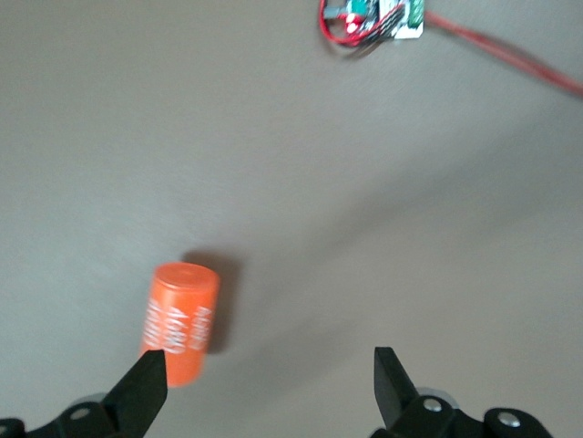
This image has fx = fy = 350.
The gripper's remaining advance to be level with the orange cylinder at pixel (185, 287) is 7.7cm.
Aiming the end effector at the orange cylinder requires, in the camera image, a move up.
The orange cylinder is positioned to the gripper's left.
